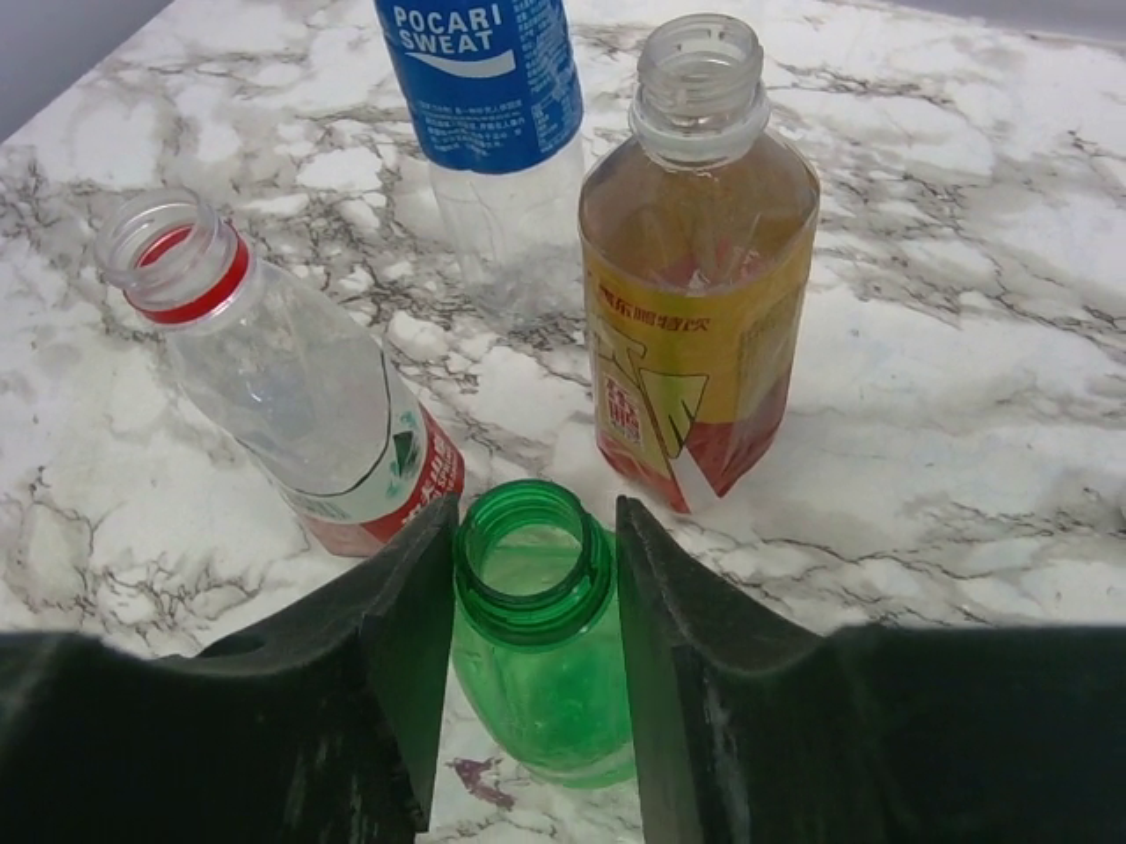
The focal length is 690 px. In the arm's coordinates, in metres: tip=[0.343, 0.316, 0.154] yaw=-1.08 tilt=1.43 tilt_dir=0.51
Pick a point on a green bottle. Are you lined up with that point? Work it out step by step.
Green bottle: pixel (537, 632)
Going straight down, the gripper lands at: (541, 517)
Gap right in the picture: about 0.001 m
Gap up in the picture: about -0.026 m
Picture right, in the arm's axes = (cos(yaw), sin(yaw)) = (cos(-1.08), sin(-1.08)) = (0.471, -0.882)
Picture up, in the arm's axes = (-sin(yaw), cos(yaw)) = (0.882, 0.471)
Move = gap right * picture right + gap up * picture up = 0.001 * (0.471, -0.882) + (-0.026) * (0.882, 0.471) = (-0.022, -0.013) m
Goal = tip + move = (0.343, 0.316) + (-0.022, -0.013) = (0.321, 0.303) m
Length of the move = sqrt((-0.022)^2 + (-0.013)^2) = 0.026 m
Lined up (within 0.02 m)? 0.026 >= 0.02, so no
